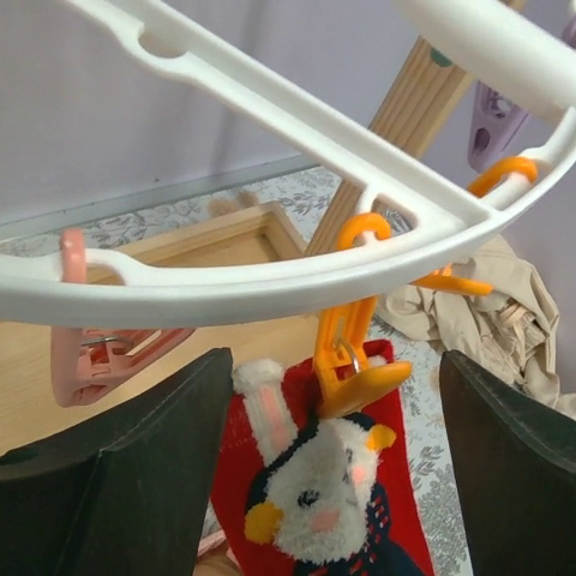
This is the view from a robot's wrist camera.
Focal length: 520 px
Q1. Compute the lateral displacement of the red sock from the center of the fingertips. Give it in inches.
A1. Left: 0.3 in.

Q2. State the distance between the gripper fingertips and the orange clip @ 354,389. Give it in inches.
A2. 0.7 in.

